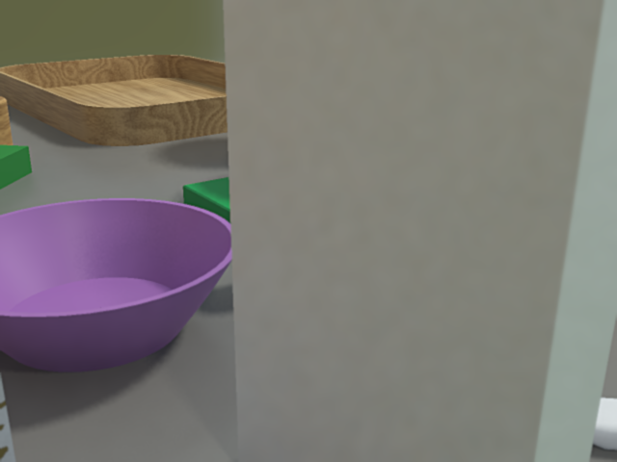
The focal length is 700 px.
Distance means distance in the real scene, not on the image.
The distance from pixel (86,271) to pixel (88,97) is 45 cm.
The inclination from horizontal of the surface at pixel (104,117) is 90°.
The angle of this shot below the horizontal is 21°.
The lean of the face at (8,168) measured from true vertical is 0°.
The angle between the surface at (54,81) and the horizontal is 90°.
